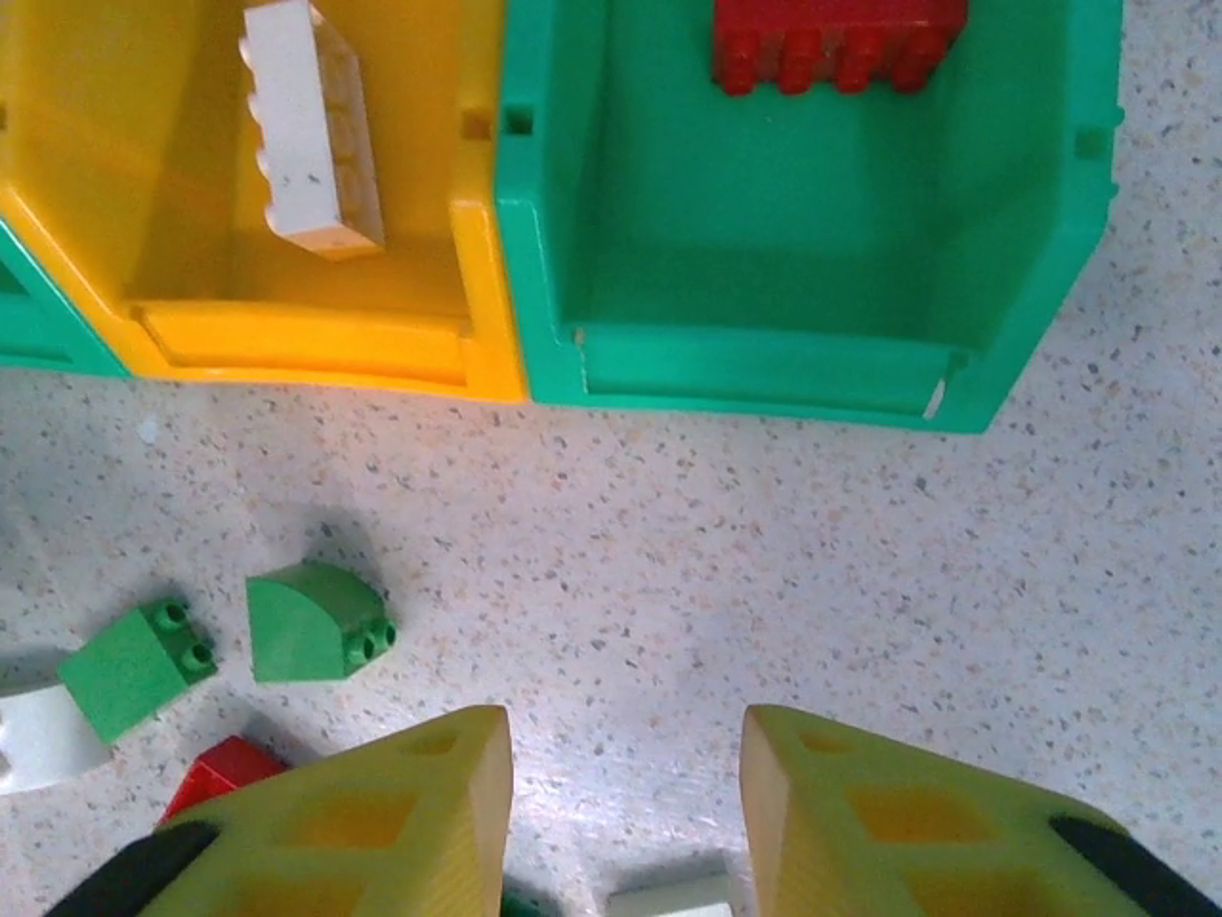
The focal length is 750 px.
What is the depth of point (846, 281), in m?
0.220
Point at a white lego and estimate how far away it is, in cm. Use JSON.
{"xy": [308, 104], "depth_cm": 20.6}
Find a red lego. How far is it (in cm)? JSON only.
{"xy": [795, 46], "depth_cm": 19.5}
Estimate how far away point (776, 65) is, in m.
0.208
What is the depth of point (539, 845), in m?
0.243
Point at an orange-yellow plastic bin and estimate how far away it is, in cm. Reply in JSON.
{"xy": [134, 190], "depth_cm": 20.3}
